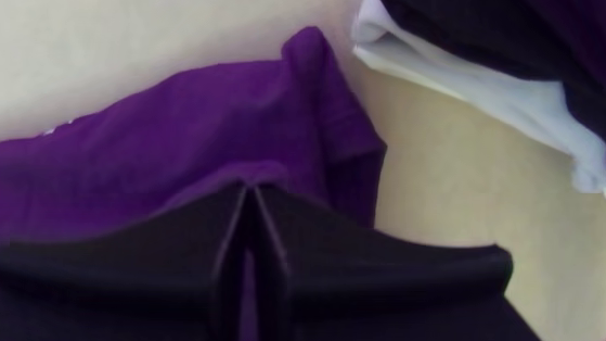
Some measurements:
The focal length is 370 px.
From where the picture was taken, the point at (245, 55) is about 17.6 cm away.
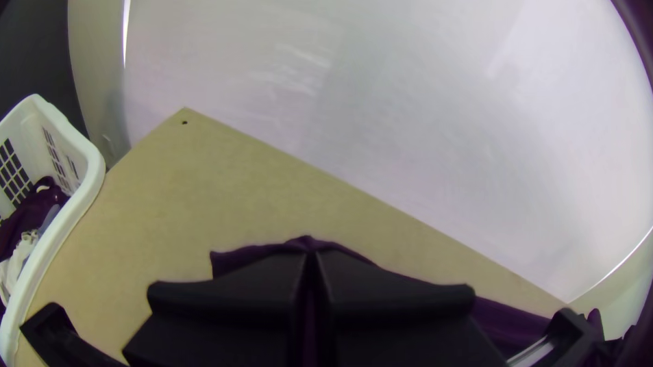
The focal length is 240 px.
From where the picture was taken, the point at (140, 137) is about 53.5 cm away.
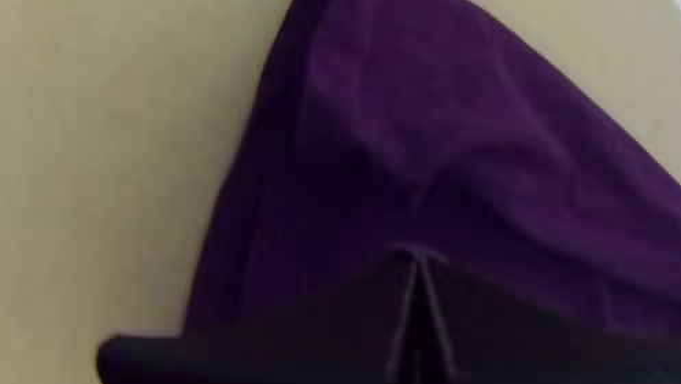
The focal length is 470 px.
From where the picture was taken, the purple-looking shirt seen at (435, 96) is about 21.2 cm away.
